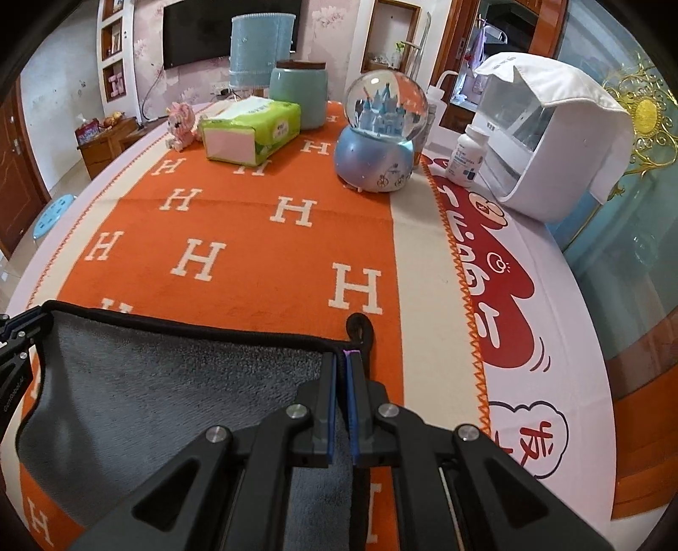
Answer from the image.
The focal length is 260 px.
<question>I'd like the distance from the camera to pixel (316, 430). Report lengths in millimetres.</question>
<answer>It's roughly 73 millimetres from the lens.</answer>
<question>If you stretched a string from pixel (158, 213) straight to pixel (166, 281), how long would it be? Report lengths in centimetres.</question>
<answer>Roughly 11.5 centimetres in a straight line.</answer>
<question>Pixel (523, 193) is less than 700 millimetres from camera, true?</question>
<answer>yes</answer>
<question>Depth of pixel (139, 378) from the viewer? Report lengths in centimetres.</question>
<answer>About 13.9 centimetres from the camera.</answer>
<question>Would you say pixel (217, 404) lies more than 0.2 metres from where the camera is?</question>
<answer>no</answer>
